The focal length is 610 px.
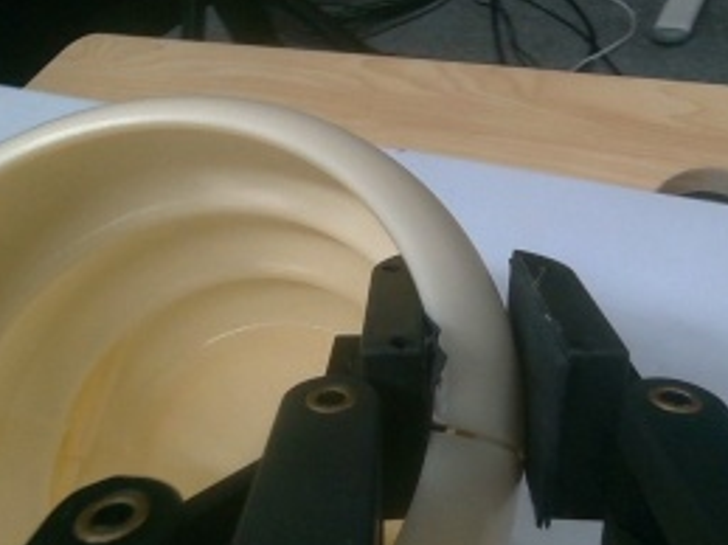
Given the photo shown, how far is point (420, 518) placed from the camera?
0.07m

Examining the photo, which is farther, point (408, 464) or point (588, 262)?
point (588, 262)

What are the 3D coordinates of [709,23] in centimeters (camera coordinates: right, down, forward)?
(70.2, -50.5, 118.6)

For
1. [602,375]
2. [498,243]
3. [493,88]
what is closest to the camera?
[602,375]

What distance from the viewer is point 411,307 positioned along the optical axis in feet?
0.28

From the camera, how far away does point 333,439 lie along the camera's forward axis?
2.50 inches

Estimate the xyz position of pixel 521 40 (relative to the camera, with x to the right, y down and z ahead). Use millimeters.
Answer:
(357, -524, 1354)

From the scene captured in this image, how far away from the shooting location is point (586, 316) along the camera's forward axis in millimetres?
78

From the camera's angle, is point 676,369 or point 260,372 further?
point 676,369

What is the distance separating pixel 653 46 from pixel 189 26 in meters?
1.03

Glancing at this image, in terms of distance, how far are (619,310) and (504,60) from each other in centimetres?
121.4

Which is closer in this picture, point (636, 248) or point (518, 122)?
point (636, 248)

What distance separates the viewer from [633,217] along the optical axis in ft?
0.84

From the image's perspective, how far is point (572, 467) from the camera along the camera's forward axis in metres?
0.07

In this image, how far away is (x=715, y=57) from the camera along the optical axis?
1.13m

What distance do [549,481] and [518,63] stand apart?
136.4 centimetres

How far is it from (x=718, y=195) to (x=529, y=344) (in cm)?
24.1

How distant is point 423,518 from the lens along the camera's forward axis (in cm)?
7.4

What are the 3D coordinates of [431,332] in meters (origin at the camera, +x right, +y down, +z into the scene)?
(0.009, 0.008, 0.082)

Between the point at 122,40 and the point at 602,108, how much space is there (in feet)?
1.37

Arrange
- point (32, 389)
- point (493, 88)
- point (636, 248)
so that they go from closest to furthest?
point (32, 389)
point (636, 248)
point (493, 88)

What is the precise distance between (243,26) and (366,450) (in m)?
1.61

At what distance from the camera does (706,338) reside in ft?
0.71
